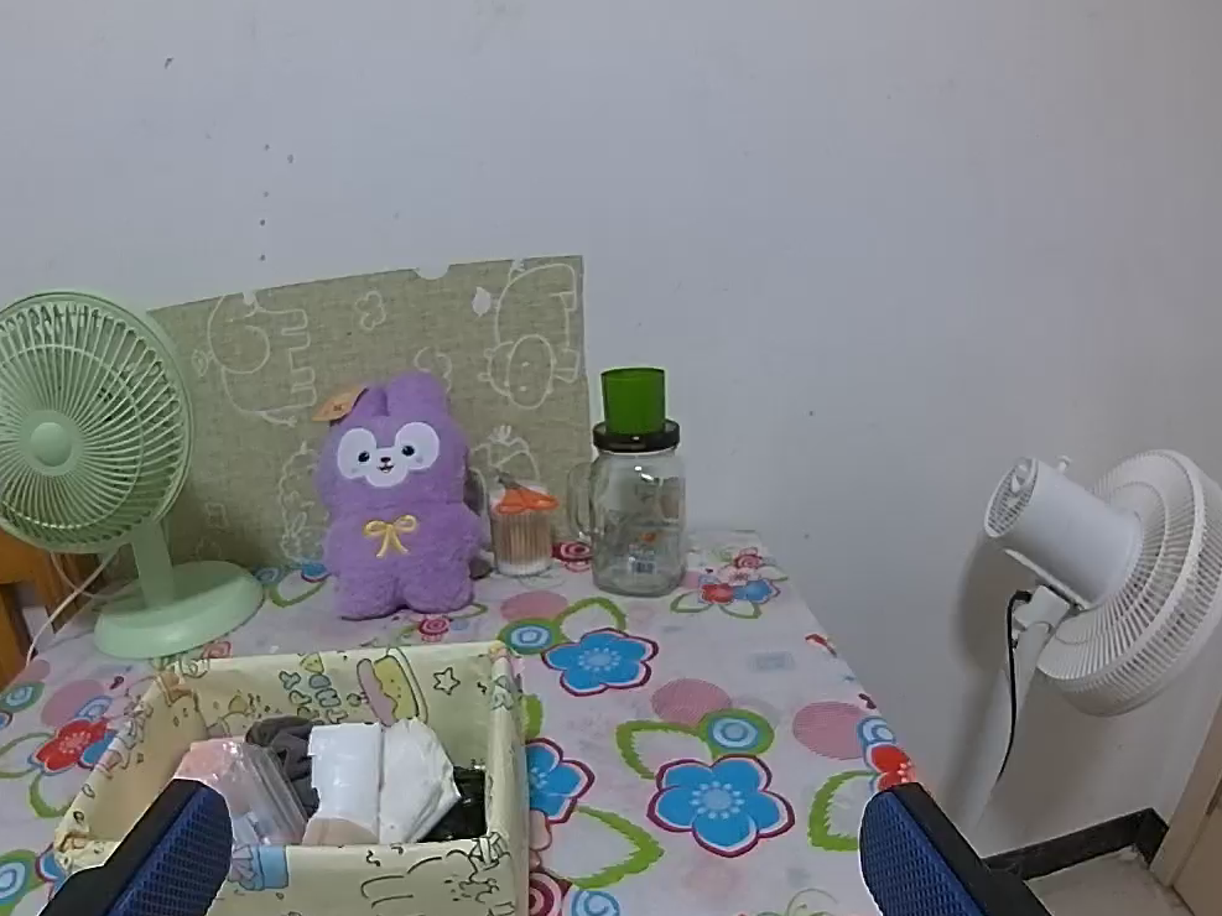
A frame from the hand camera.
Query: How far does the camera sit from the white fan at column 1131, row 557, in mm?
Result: 584 millimeters
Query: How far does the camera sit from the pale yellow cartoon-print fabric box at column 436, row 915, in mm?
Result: 271 millimeters
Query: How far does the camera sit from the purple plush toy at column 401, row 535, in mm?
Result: 626 millimeters
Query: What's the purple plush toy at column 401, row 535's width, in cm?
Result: 12.5 centimeters
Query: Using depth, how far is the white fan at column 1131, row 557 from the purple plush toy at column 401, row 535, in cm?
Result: 69.4 centimeters
